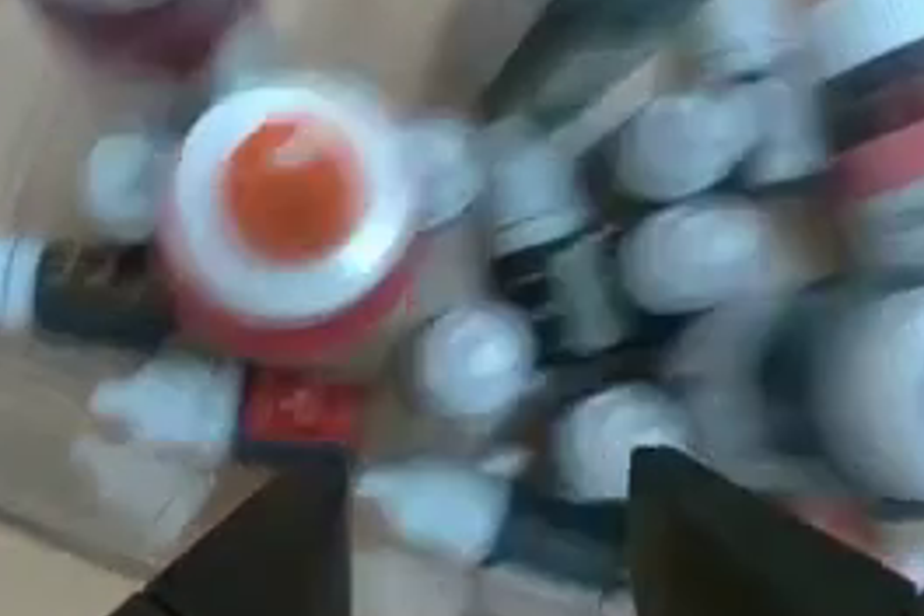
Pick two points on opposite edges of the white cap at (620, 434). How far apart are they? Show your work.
True size ≈ 2.3 cm
Edge pixels: (561, 484), (667, 397)
Apparent size = √((667 − 561)² + (484 − 397)²) = 137 px
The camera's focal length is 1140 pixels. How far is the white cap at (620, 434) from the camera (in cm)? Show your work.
Distance = focal length × true size / apparent size = 1140 × 2.3 / 137 = 19.1 cm
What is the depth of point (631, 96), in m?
0.232
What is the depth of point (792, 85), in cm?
21.6
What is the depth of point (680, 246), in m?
0.192
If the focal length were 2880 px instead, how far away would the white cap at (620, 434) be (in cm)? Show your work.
Distance = focal length × true size / apparent size = 2880 × 2.3 / 137 = 48.4 cm
